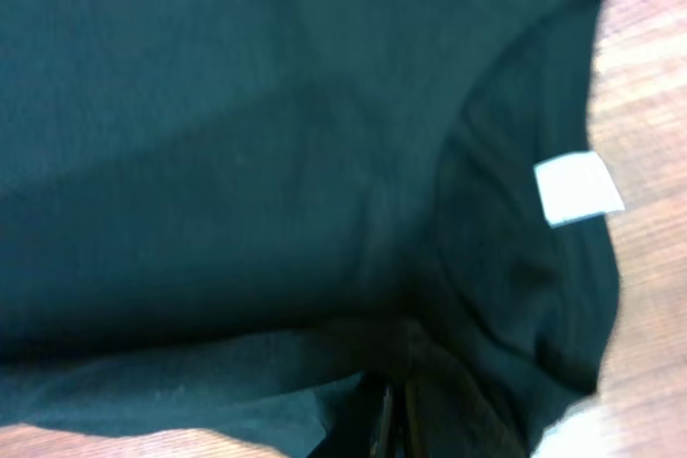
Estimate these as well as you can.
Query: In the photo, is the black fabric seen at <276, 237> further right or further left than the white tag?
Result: left
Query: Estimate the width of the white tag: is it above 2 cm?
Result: Yes.
